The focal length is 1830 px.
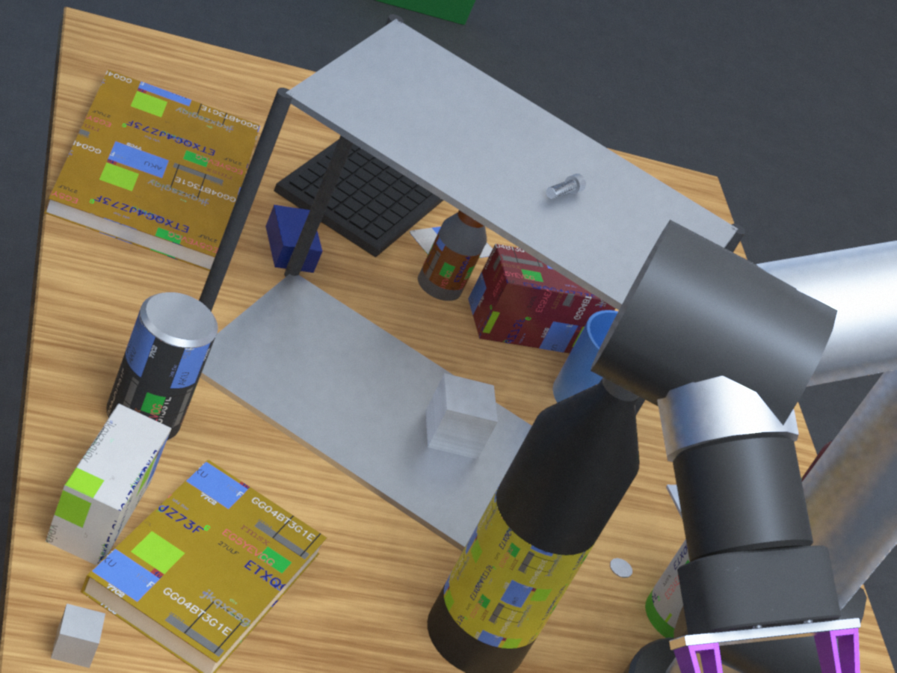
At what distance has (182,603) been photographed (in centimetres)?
141.7

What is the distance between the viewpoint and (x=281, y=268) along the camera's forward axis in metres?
1.81

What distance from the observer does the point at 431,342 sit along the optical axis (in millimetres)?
1812

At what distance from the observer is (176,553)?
145.2cm

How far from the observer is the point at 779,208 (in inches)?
147.93

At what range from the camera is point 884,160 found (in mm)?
4096

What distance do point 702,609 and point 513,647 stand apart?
0.44 metres

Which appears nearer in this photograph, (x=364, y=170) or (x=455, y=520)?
(x=455, y=520)

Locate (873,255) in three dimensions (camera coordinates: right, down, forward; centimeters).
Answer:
(26.4, -5.0, 113.9)

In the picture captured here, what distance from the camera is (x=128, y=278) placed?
5.626 feet

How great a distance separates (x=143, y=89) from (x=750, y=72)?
8.179ft

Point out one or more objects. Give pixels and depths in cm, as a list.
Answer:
- block [288, 235]: 180.5 cm
- book [204, 567]: 145.2 cm

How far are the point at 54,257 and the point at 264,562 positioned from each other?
400 millimetres

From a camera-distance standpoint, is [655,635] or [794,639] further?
[655,635]

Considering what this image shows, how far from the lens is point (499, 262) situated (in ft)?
5.99

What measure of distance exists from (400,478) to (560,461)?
30.2 cm

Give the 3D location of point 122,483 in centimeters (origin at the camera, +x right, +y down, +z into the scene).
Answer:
(-25.3, 11.4, 142.3)

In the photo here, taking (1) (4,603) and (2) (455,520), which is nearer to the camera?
(1) (4,603)
